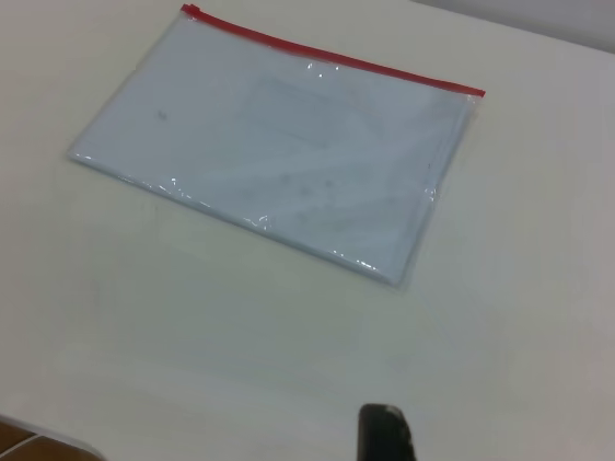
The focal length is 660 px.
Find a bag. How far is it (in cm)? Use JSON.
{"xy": [276, 153], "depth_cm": 60.9}
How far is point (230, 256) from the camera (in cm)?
54.8
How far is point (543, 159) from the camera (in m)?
0.624
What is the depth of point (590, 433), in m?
0.486
